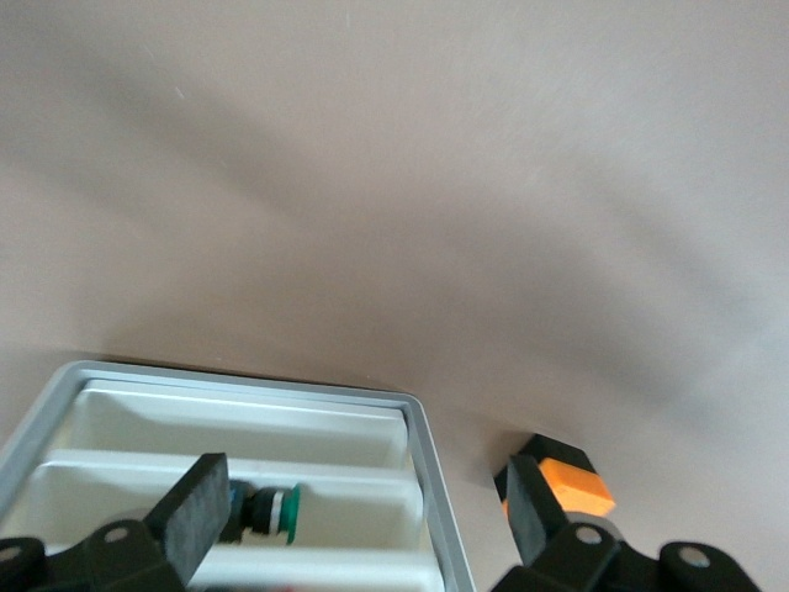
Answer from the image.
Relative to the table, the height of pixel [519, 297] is 0 millimeters.
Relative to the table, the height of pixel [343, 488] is 95 millimeters.
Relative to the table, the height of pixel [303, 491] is 98 millimeters.
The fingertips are 215 millimeters off the table.
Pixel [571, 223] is 0 millimeters above the table.
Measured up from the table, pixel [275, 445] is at 28 millimeters.
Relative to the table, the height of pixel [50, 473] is 105 millimeters.
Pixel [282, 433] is 27 millimeters above the table.
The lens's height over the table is 323 millimeters.
